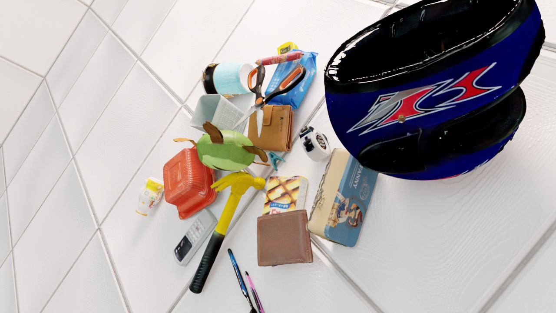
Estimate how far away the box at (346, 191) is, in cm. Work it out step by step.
Edge pixels: (353, 156), (326, 239)
Physical size across the view ≈ 15.9 cm
Apparent size = √((353 − 326)² + (239 − 156)²) = 87 px
Focal length ≈ 400 px
Distance from the camera = focal length × physical size / apparent size = 400 × 15.9 / 87 = 73.1 cm
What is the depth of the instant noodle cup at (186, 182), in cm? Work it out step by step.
Edge pixels: (170, 159), (207, 205)
Physical size across the view ≈ 15.7 cm
Apparent size = √((207 − 170)² + (205 − 159)²) = 59 px
Distance from the camera = focal length × physical size / apparent size = 400 × 15.7 / 59 = 106.4 cm
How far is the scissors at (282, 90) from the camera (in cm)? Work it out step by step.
Edge pixels: (306, 69), (257, 134)
Physical size across the view ≈ 18.8 cm
Apparent size = √((306 − 257)² + (134 − 69)²) = 81 px
Distance from the camera = focal length × physical size / apparent size = 400 × 18.8 / 81 = 92.8 cm
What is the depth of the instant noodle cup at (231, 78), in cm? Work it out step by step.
Edge pixels: (201, 80), (247, 80)
Physical size across the view ≈ 12.5 cm
Apparent size = 247 − 201 = 46 px
Distance from the camera = focal length × physical size / apparent size = 400 × 12.5 / 46 = 108.7 cm
